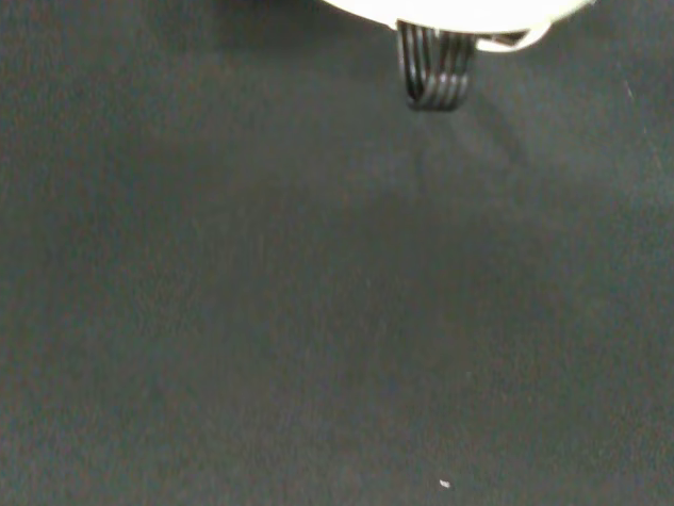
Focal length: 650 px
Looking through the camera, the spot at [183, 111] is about twenty-six centimetres away.
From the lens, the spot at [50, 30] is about twenty-seven centimetres away.
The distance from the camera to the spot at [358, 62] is twenty-six centimetres.
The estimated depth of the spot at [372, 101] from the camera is twenty-six centimetres.
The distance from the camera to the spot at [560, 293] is twenty-four centimetres.
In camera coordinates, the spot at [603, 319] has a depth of twenty-four centimetres.
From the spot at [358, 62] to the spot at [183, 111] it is seven centimetres.
